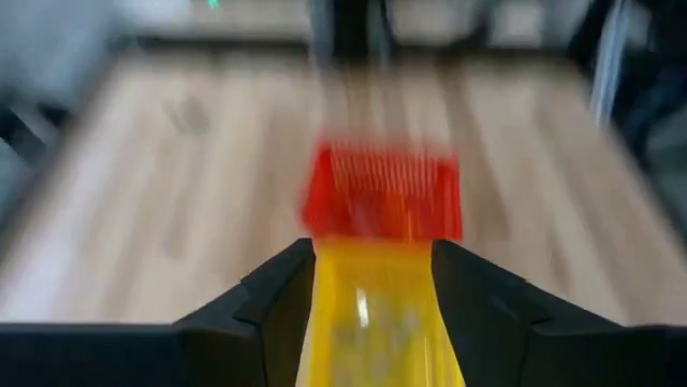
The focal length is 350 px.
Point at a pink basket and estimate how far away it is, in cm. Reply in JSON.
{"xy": [381, 194], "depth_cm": 40.1}
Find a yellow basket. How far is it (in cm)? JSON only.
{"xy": [374, 312], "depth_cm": 32.9}
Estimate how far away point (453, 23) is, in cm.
61.6
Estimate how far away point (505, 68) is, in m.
0.562
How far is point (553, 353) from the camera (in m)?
0.054
